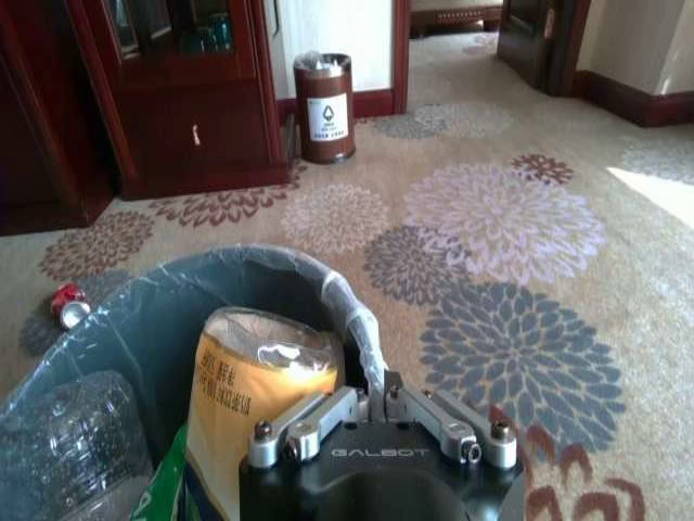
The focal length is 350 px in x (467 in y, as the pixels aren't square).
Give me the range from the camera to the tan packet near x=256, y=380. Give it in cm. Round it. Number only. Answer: 15
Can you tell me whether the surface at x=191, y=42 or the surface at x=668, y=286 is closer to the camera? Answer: surface at x=668, y=286
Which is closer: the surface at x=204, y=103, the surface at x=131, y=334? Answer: surface at x=131, y=334
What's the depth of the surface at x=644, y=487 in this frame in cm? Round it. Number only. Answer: 52
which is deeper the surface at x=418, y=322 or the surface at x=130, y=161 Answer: surface at x=130, y=161
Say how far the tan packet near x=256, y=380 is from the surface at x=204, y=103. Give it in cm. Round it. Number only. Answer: 118
